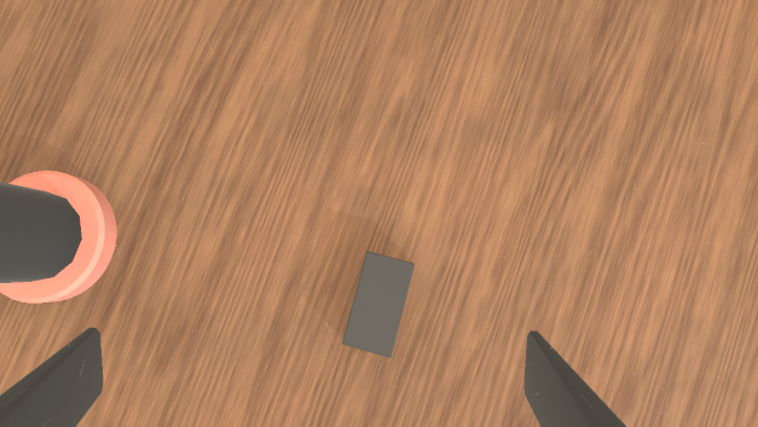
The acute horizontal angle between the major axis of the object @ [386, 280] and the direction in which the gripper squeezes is 76°.
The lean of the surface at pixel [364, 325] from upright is 90°.
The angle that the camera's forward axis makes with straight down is 6°.
